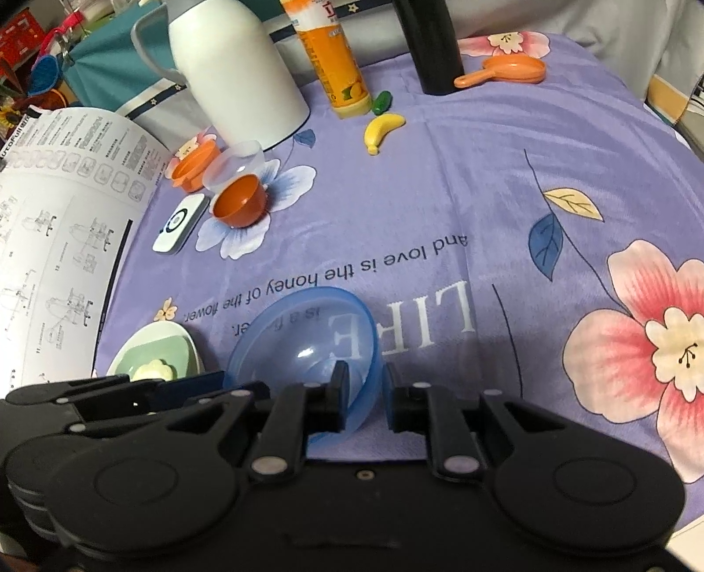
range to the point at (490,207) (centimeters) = 24.3
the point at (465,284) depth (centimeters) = 21.5
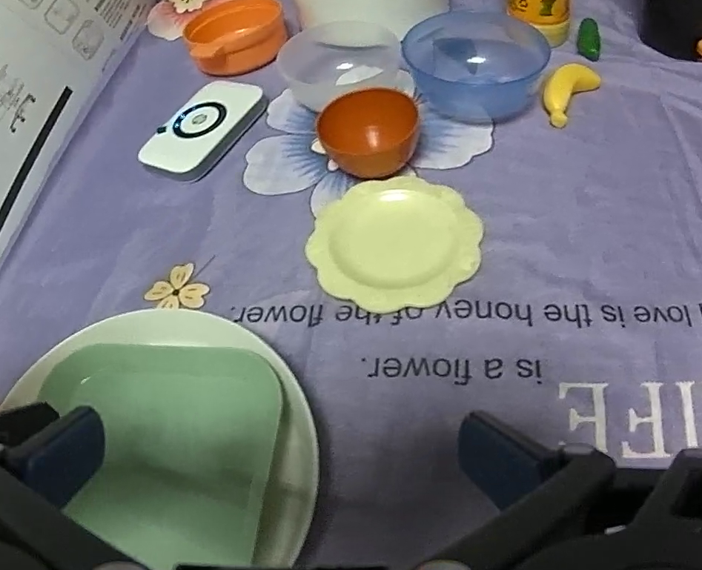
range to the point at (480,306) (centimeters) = 27.4
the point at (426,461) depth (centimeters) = 23.2
